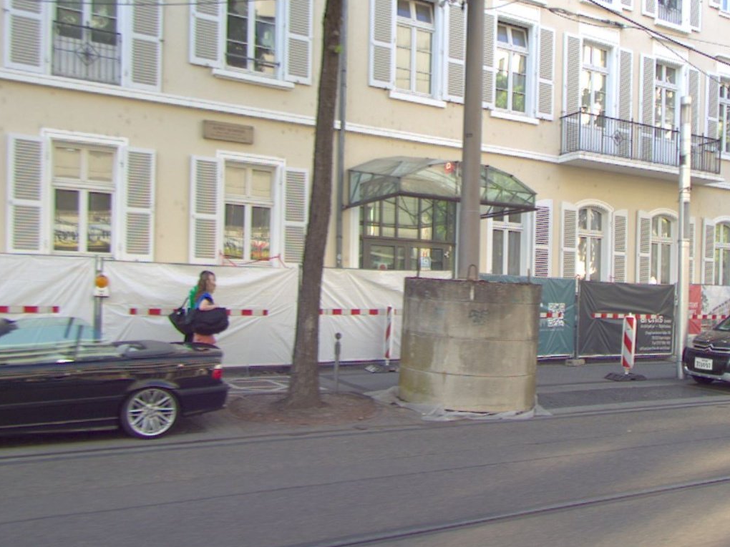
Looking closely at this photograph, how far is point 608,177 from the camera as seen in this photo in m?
18.2

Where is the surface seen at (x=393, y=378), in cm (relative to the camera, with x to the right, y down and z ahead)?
(46, 159, 1100)

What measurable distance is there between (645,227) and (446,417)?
471 inches

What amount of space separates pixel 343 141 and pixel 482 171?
303 cm

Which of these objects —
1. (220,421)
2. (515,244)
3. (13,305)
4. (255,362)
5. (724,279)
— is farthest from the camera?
(724,279)

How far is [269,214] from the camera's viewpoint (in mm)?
14217

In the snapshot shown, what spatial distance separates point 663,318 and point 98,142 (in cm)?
1387

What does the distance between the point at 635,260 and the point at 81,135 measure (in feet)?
44.7

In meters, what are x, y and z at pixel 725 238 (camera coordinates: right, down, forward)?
(10.89, -1.02, 20.61)

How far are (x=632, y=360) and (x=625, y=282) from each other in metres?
2.06

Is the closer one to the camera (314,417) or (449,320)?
(314,417)

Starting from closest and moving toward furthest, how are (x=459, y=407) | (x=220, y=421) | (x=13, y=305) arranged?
1. (x=220, y=421)
2. (x=459, y=407)
3. (x=13, y=305)

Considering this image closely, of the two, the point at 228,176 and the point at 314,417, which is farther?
the point at 228,176

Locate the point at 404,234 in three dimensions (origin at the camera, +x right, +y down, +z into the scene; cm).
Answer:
(90, -84, 1560)

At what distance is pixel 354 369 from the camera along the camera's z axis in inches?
541

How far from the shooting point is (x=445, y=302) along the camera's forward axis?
10109 mm

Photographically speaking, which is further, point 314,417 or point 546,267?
point 546,267

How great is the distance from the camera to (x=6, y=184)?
39.5ft

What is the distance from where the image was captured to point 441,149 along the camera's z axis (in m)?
15.9

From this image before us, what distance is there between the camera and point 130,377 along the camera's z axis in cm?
789

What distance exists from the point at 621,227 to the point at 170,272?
11860mm

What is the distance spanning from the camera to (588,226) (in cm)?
1813

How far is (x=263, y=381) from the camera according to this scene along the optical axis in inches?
455
